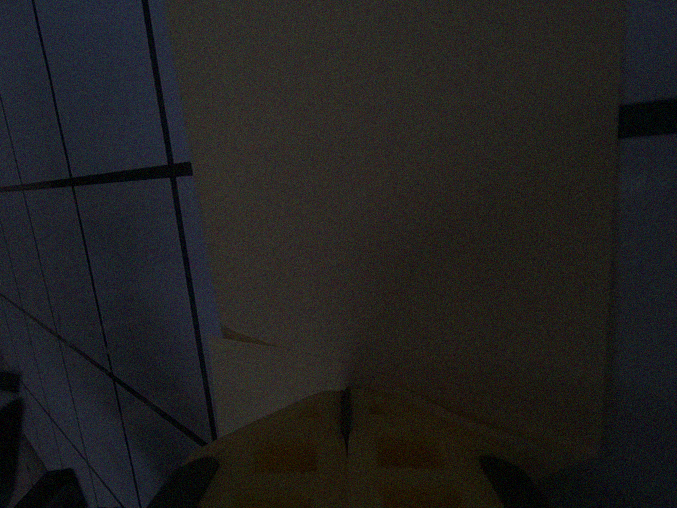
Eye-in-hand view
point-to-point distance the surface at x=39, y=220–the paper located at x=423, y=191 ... 10.4 in
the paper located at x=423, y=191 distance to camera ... 2.8 in
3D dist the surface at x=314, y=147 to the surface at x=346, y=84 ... 0.6 in
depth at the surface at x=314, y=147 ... 3.4 in
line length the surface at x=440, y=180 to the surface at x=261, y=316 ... 2.5 in
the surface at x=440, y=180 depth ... 2.7 in
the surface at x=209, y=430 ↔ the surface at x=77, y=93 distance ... 5.6 in
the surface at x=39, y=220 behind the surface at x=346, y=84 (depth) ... 6.8 in
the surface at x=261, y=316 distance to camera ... 4.4 in
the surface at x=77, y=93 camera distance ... 6.6 in
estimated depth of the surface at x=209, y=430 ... 5.9 in
